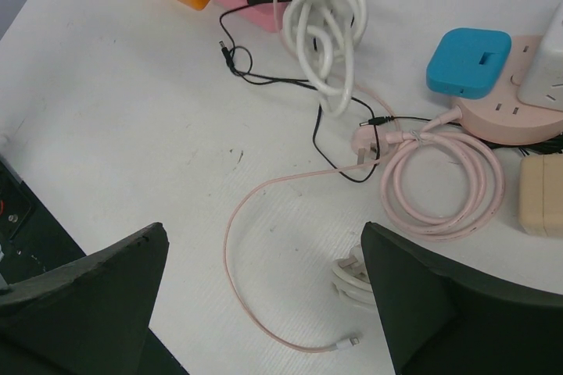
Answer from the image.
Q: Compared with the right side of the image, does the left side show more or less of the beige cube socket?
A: Less.
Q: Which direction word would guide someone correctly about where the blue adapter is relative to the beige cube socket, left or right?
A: Left.
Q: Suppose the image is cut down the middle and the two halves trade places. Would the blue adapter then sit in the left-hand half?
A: Yes.
